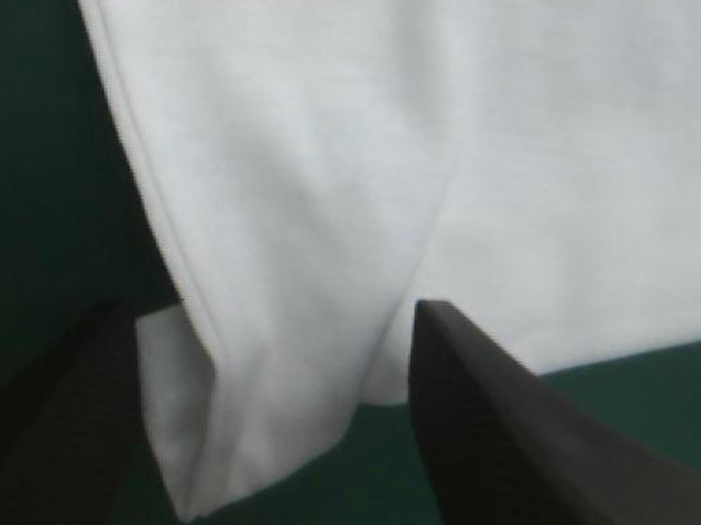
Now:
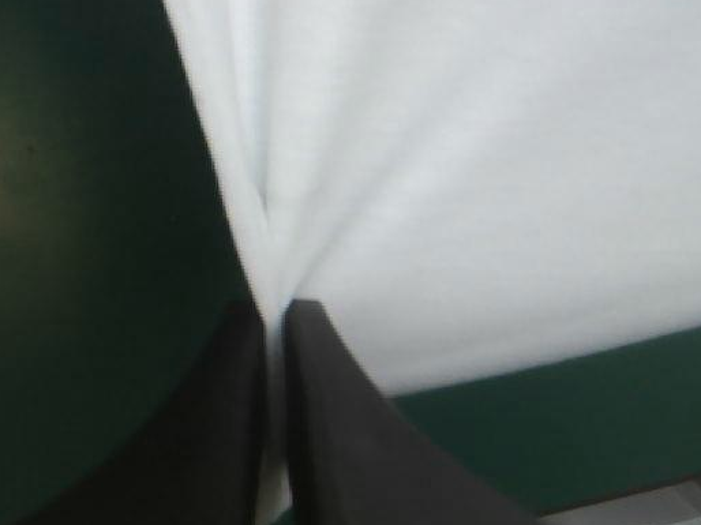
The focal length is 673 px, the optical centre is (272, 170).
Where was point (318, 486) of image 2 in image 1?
on the gripper
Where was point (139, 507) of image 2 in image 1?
on the gripper
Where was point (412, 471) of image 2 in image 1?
on the gripper
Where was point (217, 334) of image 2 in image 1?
on the gripper
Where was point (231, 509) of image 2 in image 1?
on the gripper
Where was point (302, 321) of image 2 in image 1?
on the gripper
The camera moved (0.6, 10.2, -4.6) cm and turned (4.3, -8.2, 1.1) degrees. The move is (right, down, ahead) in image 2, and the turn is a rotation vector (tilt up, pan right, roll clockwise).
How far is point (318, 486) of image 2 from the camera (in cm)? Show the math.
Same point in image 1: it moves with the camera, so can't triangulate
Depth by eye ≈ 6.6 cm
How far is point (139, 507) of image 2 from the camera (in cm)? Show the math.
Same point in image 1: it moves with the camera, so can't triangulate
Depth by eye ≈ 6.1 cm
